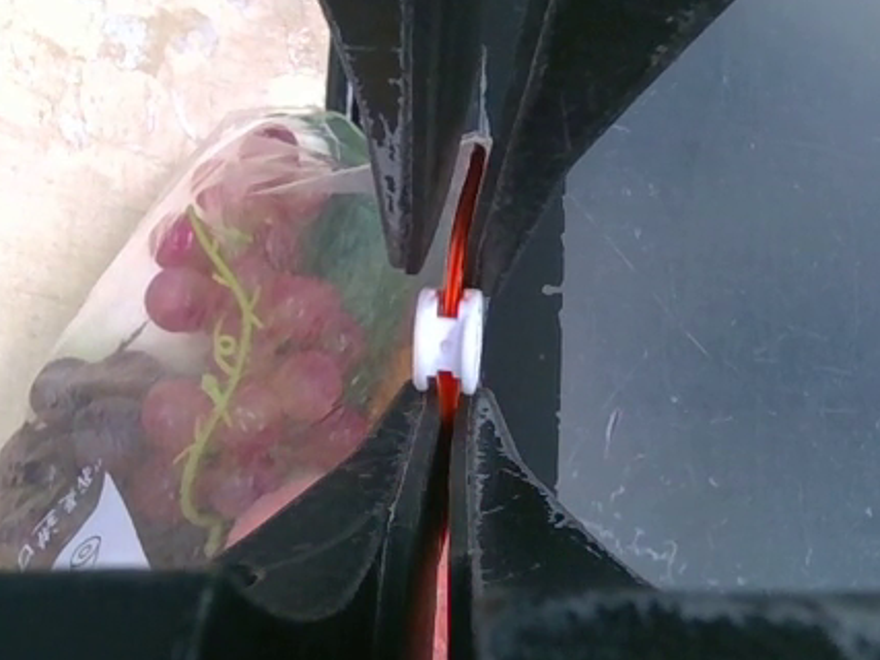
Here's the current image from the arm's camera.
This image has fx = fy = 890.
Query: I'd like the distance from the camera to the white slider at column 446, row 339. (Unit: mm) Leave out the unit.
Result: 131
